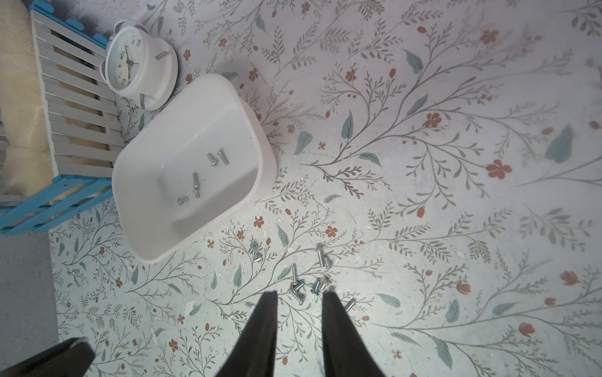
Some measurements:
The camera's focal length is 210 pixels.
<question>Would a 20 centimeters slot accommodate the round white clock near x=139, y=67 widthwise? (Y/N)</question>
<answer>Y</answer>
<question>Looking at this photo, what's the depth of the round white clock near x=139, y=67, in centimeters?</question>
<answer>31.7 centimeters</answer>
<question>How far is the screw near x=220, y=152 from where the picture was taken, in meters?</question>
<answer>0.321 meters</answer>
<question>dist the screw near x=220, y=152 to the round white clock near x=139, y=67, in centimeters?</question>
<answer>17.1 centimeters</answer>
